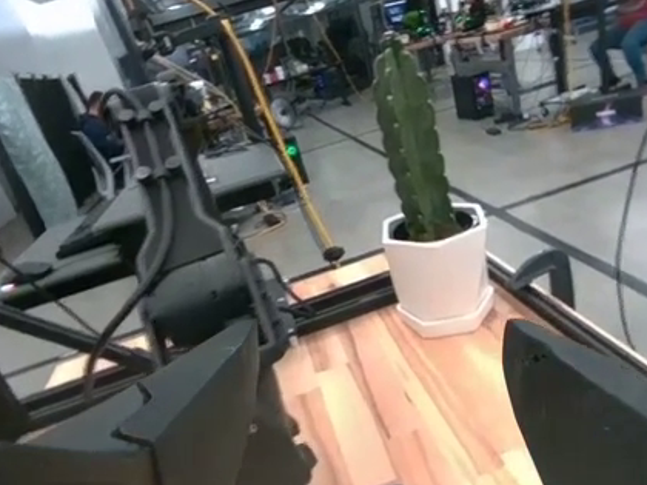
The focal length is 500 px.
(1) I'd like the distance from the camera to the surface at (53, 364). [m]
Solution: 2.848 m or so.
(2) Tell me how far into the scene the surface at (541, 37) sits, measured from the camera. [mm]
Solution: I'd say 4827 mm.
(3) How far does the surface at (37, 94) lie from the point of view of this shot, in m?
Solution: 5.057 m, roughly.
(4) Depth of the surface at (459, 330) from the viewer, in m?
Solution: The depth is 0.641 m.
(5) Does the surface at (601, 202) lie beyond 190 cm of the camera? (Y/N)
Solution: Y
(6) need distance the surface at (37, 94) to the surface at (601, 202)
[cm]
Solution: Close to 514.6 cm.
